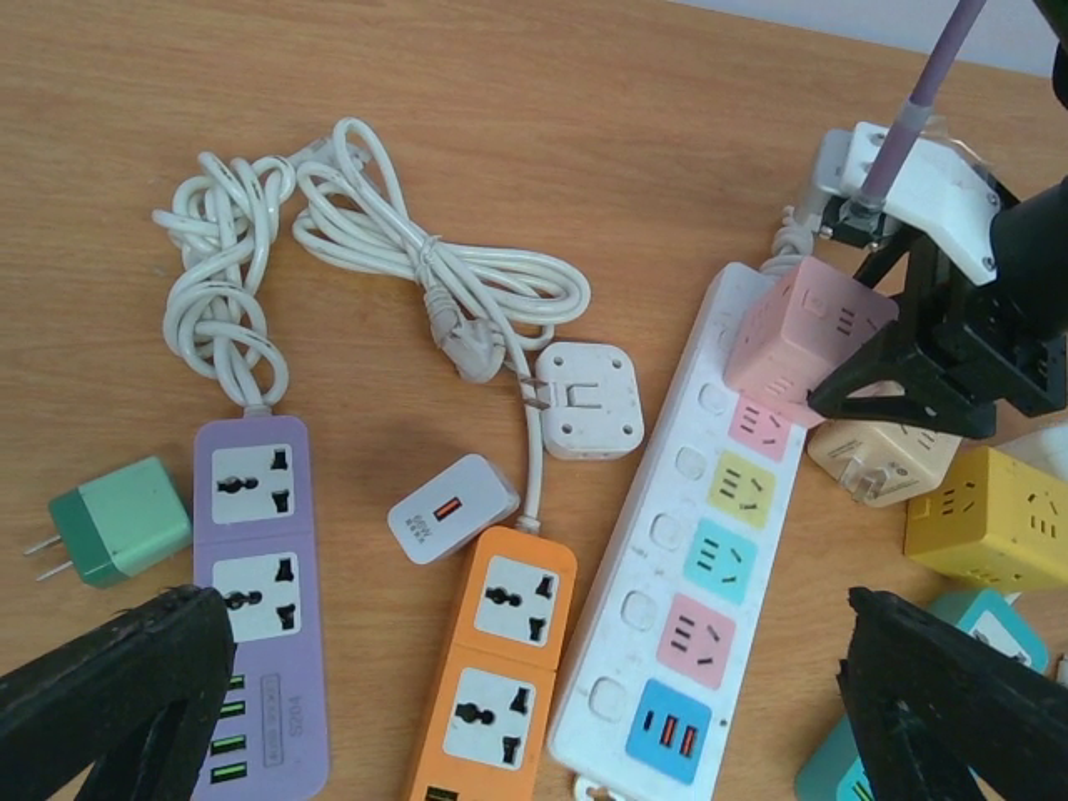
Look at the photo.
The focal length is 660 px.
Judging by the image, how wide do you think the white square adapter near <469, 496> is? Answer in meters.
About 0.030m
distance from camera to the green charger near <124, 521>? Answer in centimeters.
About 27.2cm
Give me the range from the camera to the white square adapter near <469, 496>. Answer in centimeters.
About 28.0cm
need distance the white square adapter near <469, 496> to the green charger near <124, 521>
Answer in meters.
About 0.145m
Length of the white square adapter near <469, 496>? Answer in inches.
About 2.1in
